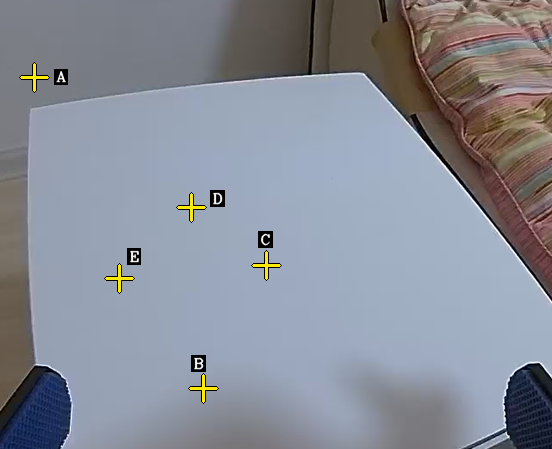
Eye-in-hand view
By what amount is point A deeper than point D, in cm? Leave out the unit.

57.1

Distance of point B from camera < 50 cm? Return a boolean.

true

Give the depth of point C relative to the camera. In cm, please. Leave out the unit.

34.9

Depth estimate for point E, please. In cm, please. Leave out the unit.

32.6

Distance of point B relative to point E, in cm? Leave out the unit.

9.4

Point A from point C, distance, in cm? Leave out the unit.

83.3

